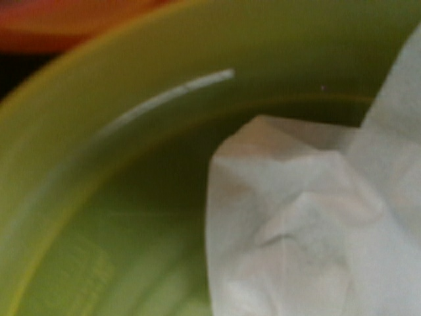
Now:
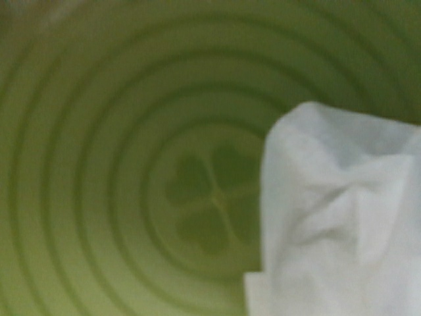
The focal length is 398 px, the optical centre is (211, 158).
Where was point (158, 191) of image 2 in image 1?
out of view
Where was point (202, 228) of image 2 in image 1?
out of view
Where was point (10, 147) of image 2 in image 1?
out of view
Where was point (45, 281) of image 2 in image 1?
out of view
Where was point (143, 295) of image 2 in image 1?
out of view
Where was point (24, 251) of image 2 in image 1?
out of view
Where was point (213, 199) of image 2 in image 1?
out of view
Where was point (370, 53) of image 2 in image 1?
out of view
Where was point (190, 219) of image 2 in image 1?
out of view
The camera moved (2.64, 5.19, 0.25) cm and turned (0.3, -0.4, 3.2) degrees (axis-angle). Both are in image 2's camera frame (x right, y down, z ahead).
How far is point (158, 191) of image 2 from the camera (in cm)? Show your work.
In image 1: out of view, so can't triangulate
Depth by eye ≈ 8.4 cm
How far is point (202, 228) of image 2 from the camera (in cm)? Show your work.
In image 1: out of view, so can't triangulate
Depth by eye ≈ 8.4 cm
